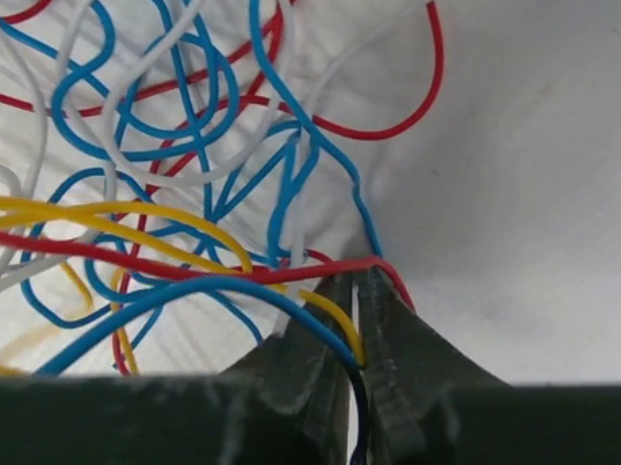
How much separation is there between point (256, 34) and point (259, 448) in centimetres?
10.4

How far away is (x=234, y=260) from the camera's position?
5.99 inches

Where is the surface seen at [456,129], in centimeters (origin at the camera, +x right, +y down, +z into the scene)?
(3.3, -2.3, 12.8)

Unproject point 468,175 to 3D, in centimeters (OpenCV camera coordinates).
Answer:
(3.7, -1.3, 13.3)

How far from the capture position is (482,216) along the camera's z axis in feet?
0.453

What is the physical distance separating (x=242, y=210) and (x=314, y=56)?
43 mm

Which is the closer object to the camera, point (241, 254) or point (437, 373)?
point (437, 373)

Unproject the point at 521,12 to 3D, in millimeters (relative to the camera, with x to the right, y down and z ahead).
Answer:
(43, -45, 113)

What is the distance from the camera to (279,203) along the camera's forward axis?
0.469 ft

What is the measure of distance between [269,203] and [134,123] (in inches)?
1.42

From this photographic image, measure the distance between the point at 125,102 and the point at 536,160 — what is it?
9.5cm

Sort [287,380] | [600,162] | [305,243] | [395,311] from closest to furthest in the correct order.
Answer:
[287,380] → [395,311] → [600,162] → [305,243]

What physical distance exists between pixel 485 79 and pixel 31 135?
10.8cm

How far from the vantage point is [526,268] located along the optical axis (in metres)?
0.144

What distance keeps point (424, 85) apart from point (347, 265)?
0.149 feet

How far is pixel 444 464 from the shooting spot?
3.1 cm

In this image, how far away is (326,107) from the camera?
130mm

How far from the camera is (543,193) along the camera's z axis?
0.132m

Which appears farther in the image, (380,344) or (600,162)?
(600,162)

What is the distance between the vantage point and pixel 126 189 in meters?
0.148

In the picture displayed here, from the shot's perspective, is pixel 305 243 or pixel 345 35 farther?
pixel 305 243

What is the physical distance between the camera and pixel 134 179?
0.476 feet

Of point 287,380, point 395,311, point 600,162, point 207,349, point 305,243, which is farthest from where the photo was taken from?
point 207,349
